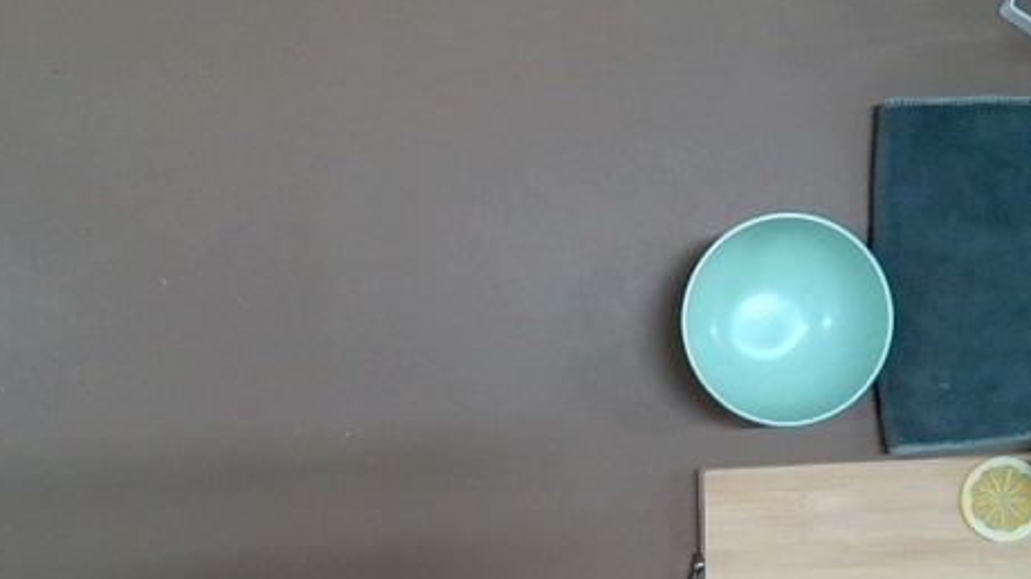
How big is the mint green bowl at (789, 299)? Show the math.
True size ≈ 13.4 cm
Edges: (787, 214), (787, 425)
Apparent size = 425 - 214 = 211 px
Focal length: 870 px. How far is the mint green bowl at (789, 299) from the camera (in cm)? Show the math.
Distance = focal length × true size / apparent size = 870 × 13.4 / 211 = 55.3 cm
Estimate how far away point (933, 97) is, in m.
0.588
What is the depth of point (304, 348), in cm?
59.4
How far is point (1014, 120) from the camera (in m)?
0.586
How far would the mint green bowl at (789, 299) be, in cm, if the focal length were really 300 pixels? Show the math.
Distance = focal length × true size / apparent size = 300 × 13.4 / 211 = 19.1 cm
